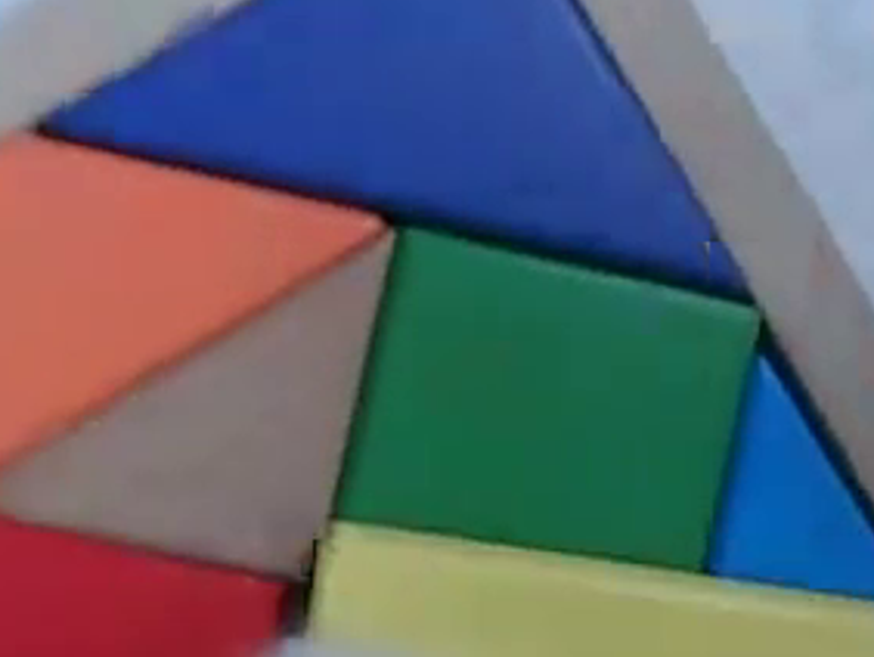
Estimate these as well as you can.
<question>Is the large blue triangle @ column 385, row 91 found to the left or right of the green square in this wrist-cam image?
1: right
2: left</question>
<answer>2</answer>
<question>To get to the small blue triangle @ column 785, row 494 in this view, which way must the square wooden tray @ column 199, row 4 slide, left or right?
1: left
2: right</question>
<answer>2</answer>
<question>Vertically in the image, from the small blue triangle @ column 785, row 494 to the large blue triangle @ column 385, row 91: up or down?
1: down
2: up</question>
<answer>2</answer>
